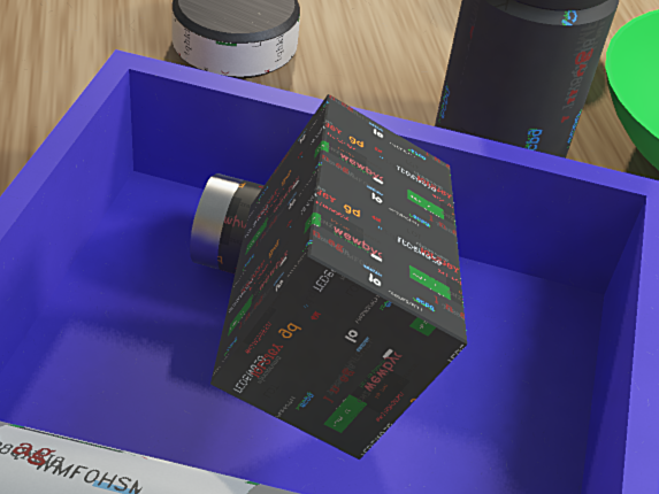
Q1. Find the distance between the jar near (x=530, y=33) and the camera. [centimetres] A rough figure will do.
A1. It's roughly 54cm from the lens.

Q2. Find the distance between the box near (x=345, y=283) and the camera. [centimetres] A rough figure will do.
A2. It's roughly 35cm from the lens.

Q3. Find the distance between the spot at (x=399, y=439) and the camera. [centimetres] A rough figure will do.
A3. It's roughly 48cm from the lens.

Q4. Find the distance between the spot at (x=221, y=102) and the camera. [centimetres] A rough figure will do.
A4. It's roughly 54cm from the lens.

